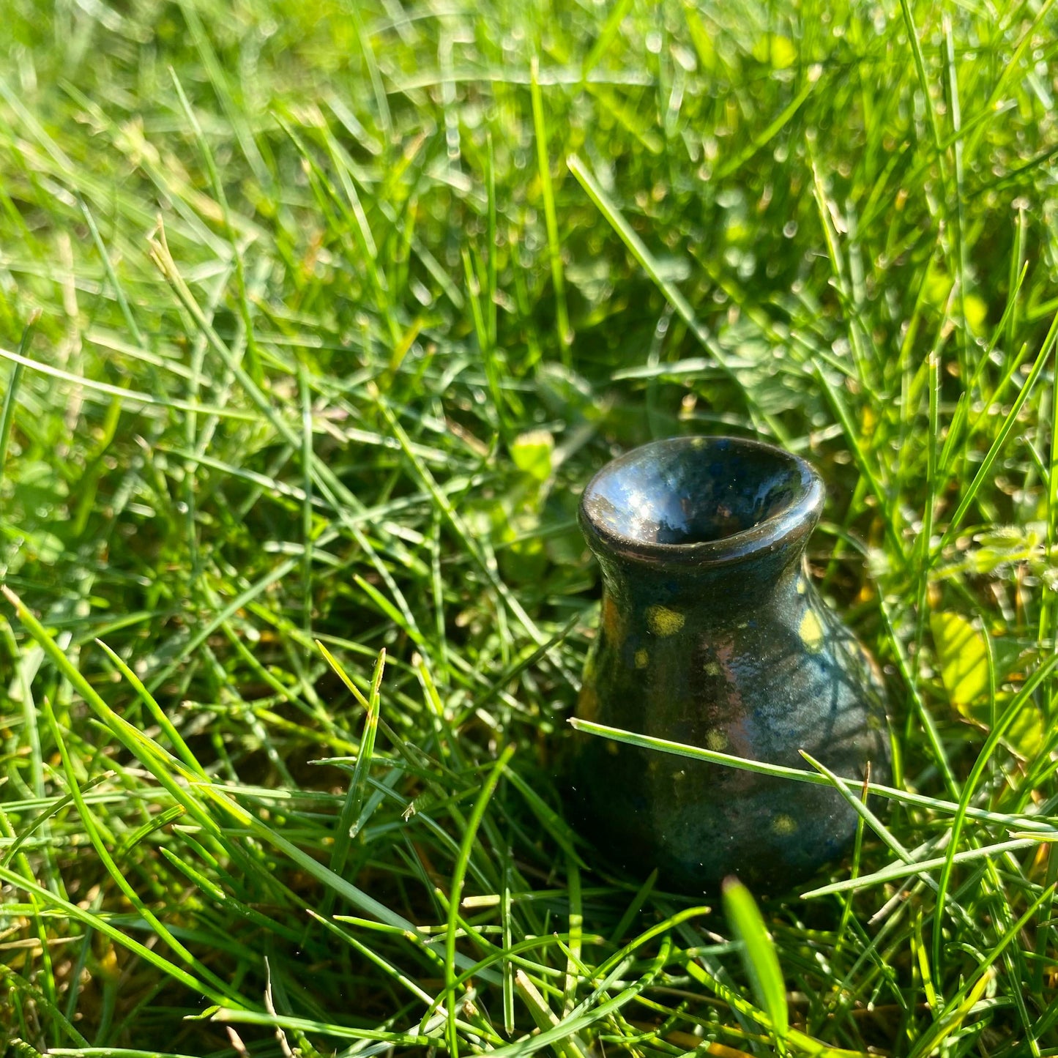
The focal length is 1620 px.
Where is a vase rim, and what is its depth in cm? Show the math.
Position in the image: (720, 546)
Edge pixels: (579, 514), (824, 497)
Span in the image = sqrt((824 - 579)**2 + (514 - 497)**2) = 246 px
True span ~ 3.0 cm
Distance = focal length * true span / span in the image = 1620 * 3.0 / 246 = 19.8 cm
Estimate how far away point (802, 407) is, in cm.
28.3
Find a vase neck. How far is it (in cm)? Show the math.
Position in the image: (708, 581)
Edge pixels: (604, 583), (803, 579)
Span in the image = sqrt((803 - 604)**2 + (583 - 579)**2) = 199 px
True span ~ 2.4 cm
Distance = focal length * true span / span in the image = 1620 * 2.4 / 199 = 19.5 cm
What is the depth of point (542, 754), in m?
0.240
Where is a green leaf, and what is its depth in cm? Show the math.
Position in the image: (756, 953)
Edge pixels: (731, 877), (784, 1036)
Span in the image = sqrt((784 - 731)**2 + (1036 - 877)**2) = 168 px
True span ~ 1.6 cm
Distance = focal length * true span / span in the image = 1620 * 1.6 / 168 = 15.4 cm
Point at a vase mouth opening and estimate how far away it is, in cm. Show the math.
Position in the image: (701, 501)
Edge pixels: (580, 509), (823, 492)
Span in the image = sqrt((823 - 580)**2 + (509 - 492)**2) = 244 px
True span ~ 3.2 cm
Distance = focal length * true span / span in the image = 1620 * 3.2 / 244 = 21.2 cm
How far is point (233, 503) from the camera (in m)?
0.282
